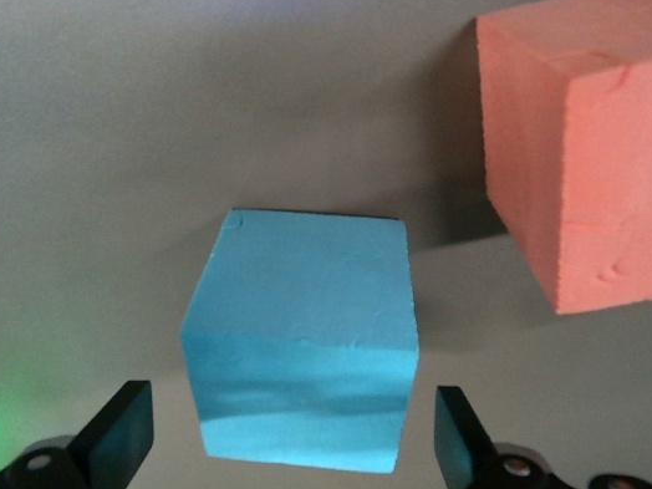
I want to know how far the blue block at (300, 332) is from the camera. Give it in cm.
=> It's roughly 12 centimetres from the lens.
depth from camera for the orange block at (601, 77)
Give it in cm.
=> Roughly 8 centimetres.
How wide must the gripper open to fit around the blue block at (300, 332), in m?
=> About 0.06 metres across.
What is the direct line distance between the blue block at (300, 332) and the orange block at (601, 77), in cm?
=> About 8 centimetres.
